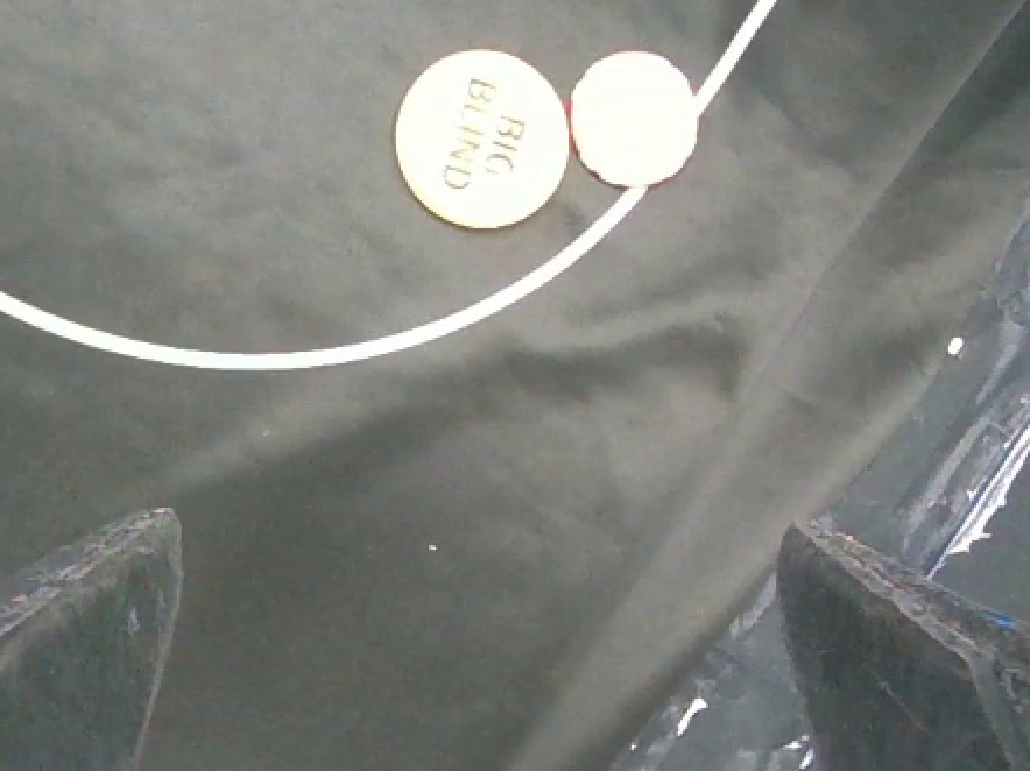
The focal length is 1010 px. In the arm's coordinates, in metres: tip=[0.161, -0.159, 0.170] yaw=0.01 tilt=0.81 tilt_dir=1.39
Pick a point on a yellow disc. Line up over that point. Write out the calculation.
Yellow disc: pixel (483, 122)
Spot straight below the gripper: (380, 431)
Offset right in the picture ≈ 0.030 m
Offset up in the picture ≈ 0.091 m
Picture right, in the arm's axes = (cos(yaw), sin(yaw)) = (cos(0.01), sin(0.01)) = (1.000, 0.010)
Picture up, in the arm's axes = (-sin(yaw), cos(yaw)) = (-0.010, 1.000)
Move = offset right × picture right + offset up × picture up = 0.030 × (1.000, 0.010) + 0.091 × (-0.010, 1.000) = (0.029, 0.091) m
New position = tip + move = (0.161, -0.159) + (0.029, 0.091) = (0.190, -0.068) m
Length of the move = √(0.029² + 0.091²) = 0.096 m
Lined up before moving (within 0.02 m)? 0.096 ≥ 0.02, so no
